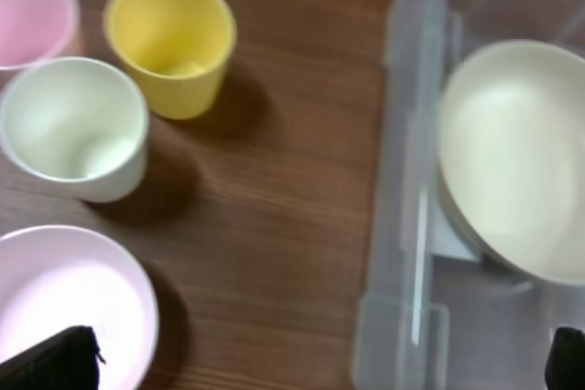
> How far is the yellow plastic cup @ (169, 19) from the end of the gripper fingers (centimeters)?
Approx. 30.2 cm.
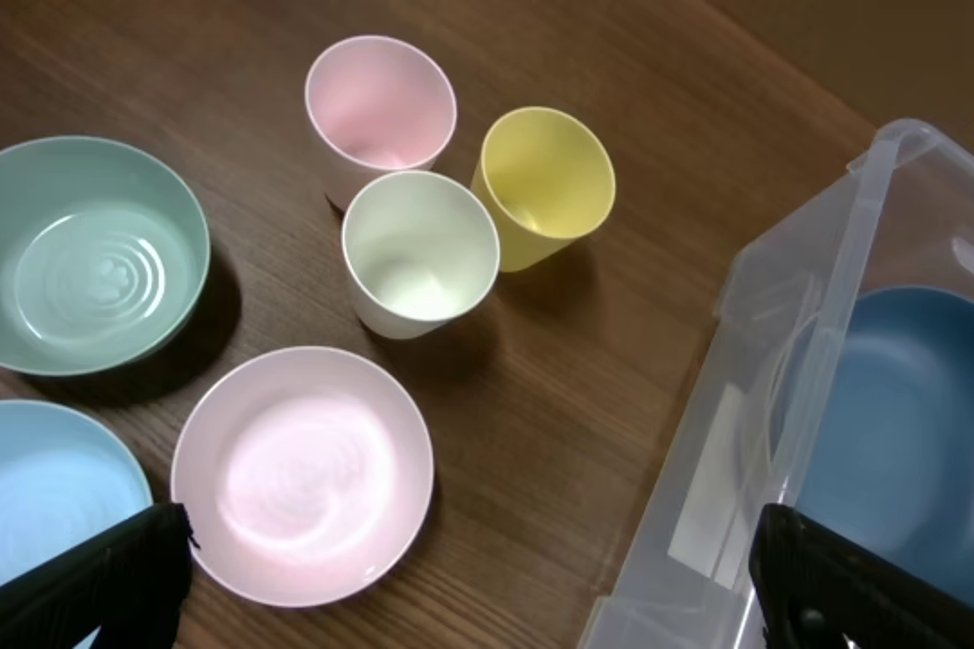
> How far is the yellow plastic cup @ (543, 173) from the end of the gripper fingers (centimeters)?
Approx. 29.8 cm.
